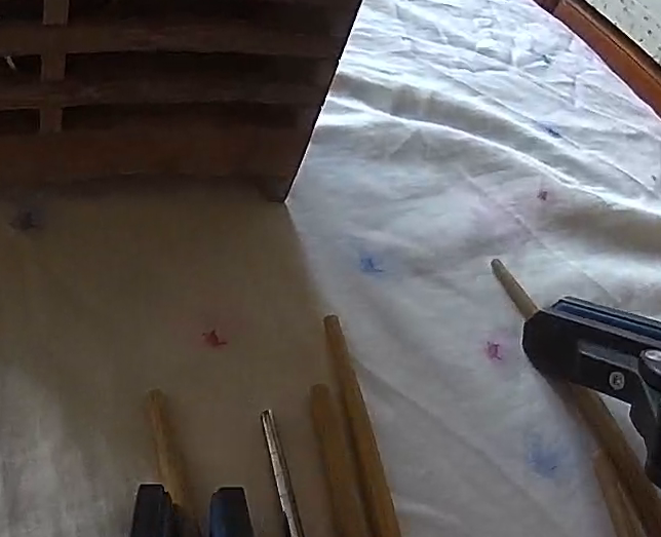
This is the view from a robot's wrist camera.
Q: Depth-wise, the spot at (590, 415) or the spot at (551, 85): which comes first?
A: The spot at (590, 415), by the look of it.
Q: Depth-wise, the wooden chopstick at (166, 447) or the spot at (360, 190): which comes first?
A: The wooden chopstick at (166, 447), by the look of it.
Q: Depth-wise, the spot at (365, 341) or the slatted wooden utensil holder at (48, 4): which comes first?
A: The slatted wooden utensil holder at (48, 4), by the look of it.
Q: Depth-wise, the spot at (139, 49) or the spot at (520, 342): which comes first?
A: The spot at (139, 49), by the look of it.
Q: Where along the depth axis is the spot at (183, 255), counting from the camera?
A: 16.3 cm or so.
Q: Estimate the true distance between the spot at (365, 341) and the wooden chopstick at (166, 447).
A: That's roughly 6.2 cm.
